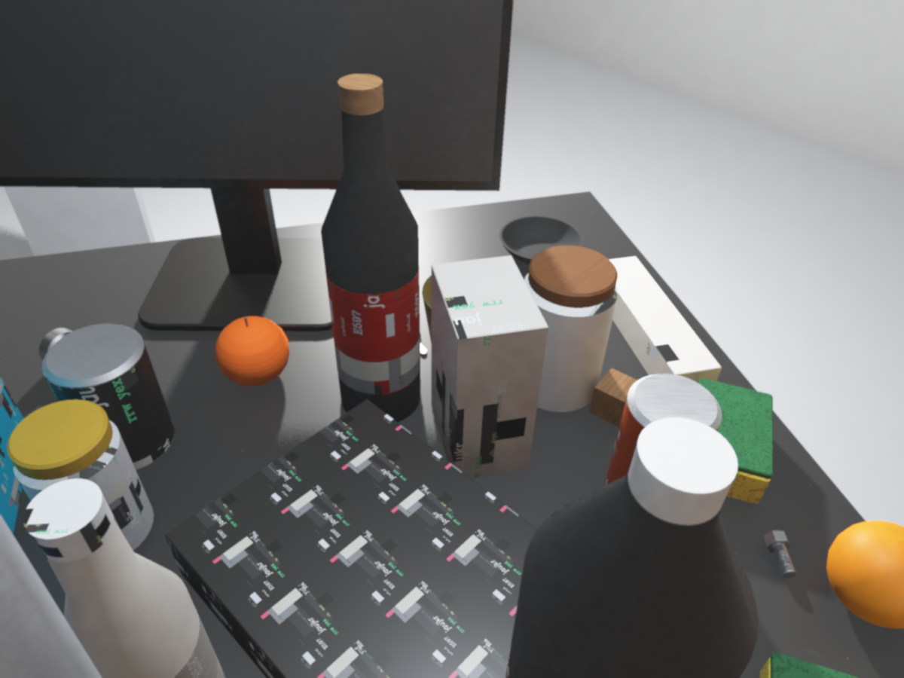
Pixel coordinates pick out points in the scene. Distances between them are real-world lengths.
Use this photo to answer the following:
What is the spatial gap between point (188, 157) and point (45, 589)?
0.592 metres

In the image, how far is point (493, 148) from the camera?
2.255 feet

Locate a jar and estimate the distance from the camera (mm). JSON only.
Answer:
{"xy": [80, 454], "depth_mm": 455}

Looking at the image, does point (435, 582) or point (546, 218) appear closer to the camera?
point (435, 582)

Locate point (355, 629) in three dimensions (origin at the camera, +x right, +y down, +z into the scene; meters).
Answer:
(-0.060, 0.182, 0.435)

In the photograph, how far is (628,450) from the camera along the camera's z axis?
1.665ft

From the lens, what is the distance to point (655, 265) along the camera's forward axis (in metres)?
2.492

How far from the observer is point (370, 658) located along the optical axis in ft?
1.381

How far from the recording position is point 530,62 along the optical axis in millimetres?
4052

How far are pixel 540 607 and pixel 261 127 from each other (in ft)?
1.832

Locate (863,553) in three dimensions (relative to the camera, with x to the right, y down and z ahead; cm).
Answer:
(28.3, 14.7, 47.7)

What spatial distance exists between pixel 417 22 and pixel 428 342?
0.304 metres

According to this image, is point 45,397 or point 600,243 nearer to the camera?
point 45,397

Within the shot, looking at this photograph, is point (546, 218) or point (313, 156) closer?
point (313, 156)

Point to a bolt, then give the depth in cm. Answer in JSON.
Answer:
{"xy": [780, 551], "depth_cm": 53.1}

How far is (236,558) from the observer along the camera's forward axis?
47.1 cm

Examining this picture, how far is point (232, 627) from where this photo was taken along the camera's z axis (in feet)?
1.523

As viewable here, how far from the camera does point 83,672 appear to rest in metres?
0.182

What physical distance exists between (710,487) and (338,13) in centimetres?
54.4
